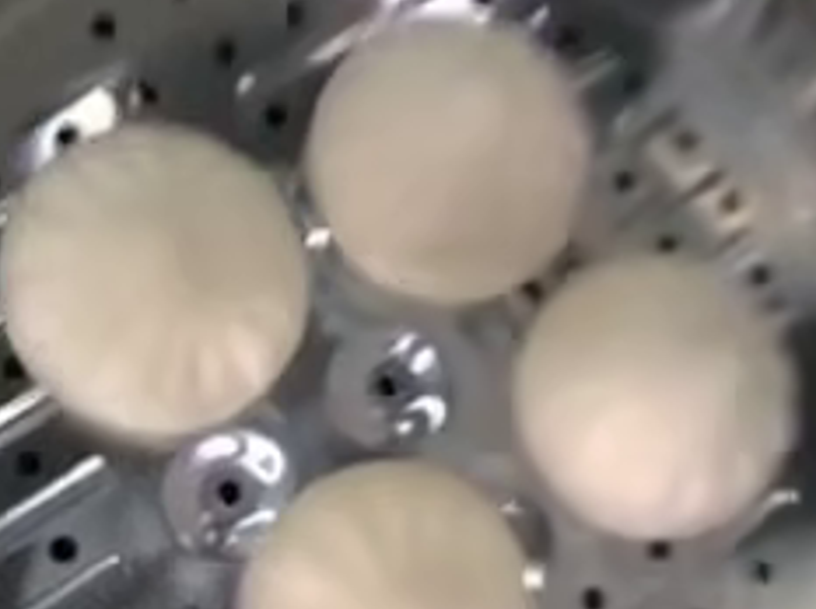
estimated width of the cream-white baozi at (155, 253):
73 mm.
